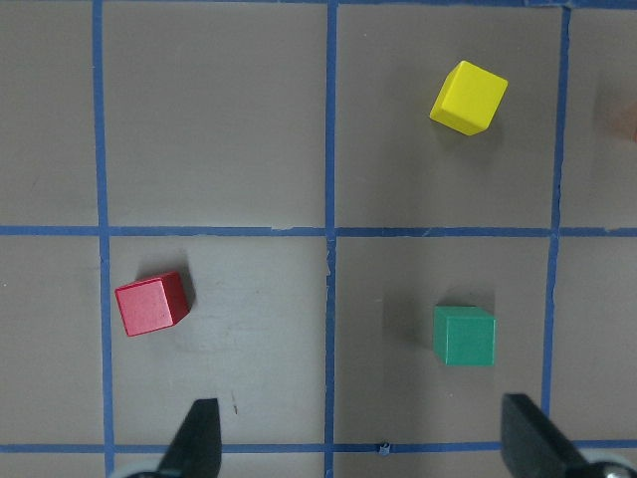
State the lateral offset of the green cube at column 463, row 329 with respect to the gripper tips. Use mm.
right 124 mm

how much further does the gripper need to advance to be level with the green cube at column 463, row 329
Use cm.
28.8 cm

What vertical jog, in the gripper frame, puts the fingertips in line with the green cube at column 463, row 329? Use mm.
down 62 mm

